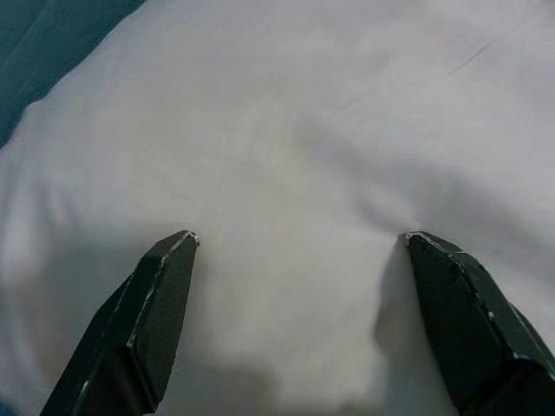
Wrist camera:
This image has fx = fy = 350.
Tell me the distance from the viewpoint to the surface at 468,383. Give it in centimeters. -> Roughly 7.5 centimeters.
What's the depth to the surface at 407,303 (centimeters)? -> It's roughly 10.3 centimeters from the lens.
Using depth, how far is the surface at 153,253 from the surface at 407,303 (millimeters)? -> I'd say 72 millimeters.
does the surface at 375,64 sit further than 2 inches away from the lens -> yes
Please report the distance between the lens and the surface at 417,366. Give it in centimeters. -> It's about 9.8 centimeters away.
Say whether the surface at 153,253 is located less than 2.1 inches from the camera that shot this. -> no
